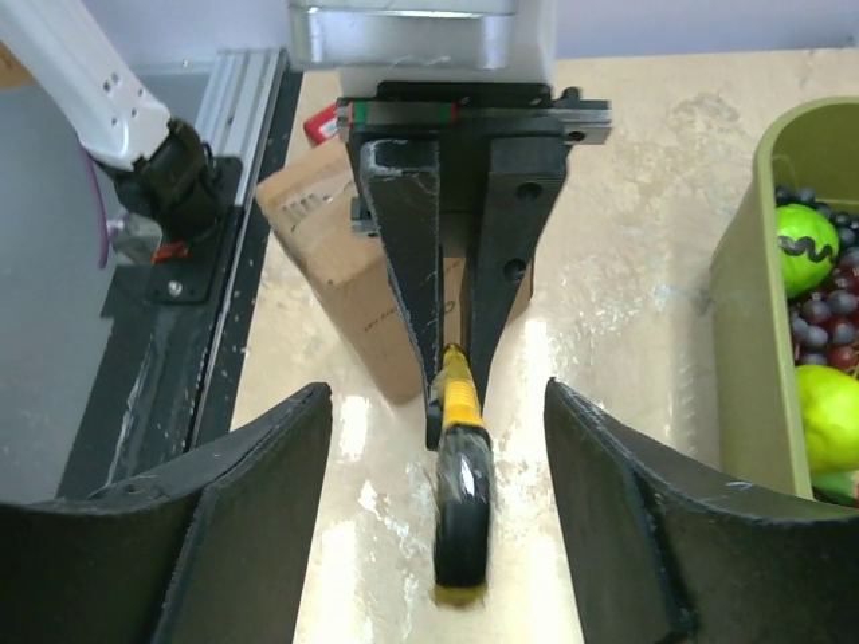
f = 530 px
Is the gripper positioned left of the olive-green bin at (810, 148)?
A) No
B) Yes
Answer: B)
Would the green ball have to shift to the right or to the left to be centred horizontally in the shot?
A) left
B) right
Answer: A)
After a forward step of 10 cm, would the gripper's fingertips sit short of the green ball?
A) No
B) Yes
Answer: B)
